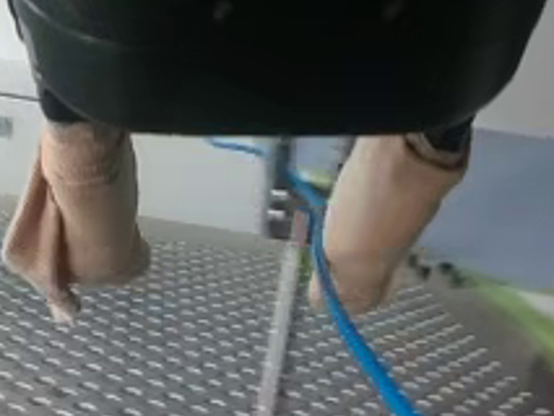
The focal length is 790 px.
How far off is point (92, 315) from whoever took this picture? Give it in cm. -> Roughly 44.5 centimetres from the viewpoint.
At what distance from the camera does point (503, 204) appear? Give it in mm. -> Roughly 937 millimetres.
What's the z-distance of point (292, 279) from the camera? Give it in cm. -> Roughly 28.5 centimetres from the viewpoint.
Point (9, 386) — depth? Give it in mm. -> 346 millimetres or so.
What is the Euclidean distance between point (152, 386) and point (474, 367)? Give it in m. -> Estimated: 0.206 metres.
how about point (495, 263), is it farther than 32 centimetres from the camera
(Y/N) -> Y
